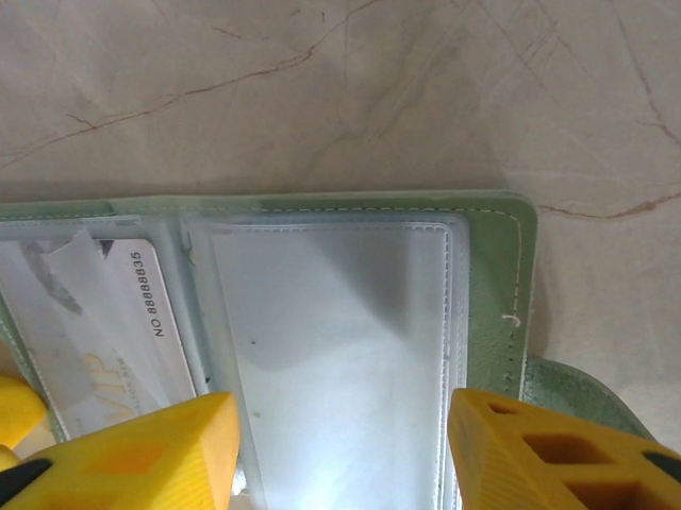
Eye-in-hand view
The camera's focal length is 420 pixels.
Input: Tell me the distance from the camera to the spot at pixel <57, 376>. (in cm)
Output: 13.4
Input: How far into the scene is the spot at pixel <97, 38>, counting from the camera? (in cm)
Output: 9.6
Input: Can you estimate how far the spot at pixel <299, 155> is from the spot at pixel <57, 376>? (in cm)
Output: 11.0
Input: Could you tell me how far apart the spot at pixel <531, 27> and the spot at pixel <97, 38> really are? (in cm)
Output: 9.3
Input: I want to know how far the spot at pixel <180, 191> is from the camera. (in cm)
Output: 10.6
Input: Can you tell how far the spot at pixel <499, 292> is from the camera? (in cm)
Output: 8.7
